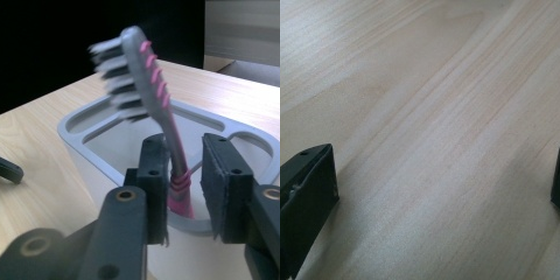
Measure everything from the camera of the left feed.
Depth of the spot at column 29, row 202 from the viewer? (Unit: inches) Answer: approximately 11.7in
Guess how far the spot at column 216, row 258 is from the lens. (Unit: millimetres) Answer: approximately 108mm
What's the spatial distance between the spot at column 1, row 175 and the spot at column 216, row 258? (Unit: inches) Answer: approximately 11.4in
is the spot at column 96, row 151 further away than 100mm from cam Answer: yes
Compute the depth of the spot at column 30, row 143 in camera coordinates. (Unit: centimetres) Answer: approximately 40.3cm
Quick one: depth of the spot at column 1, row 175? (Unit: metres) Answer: approximately 0.319m
